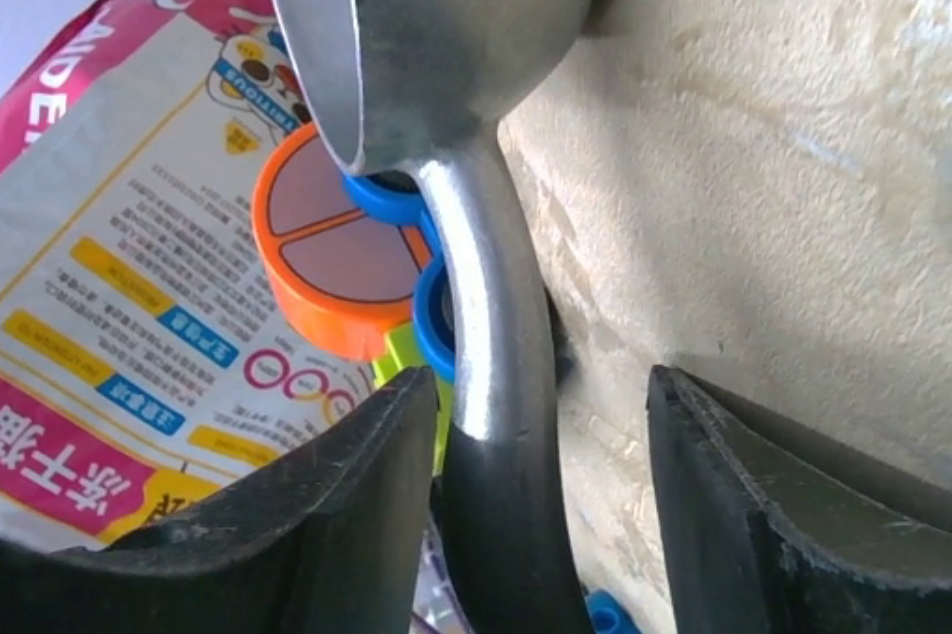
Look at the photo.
- fingertips to the handle at <494, 369>: 34 mm
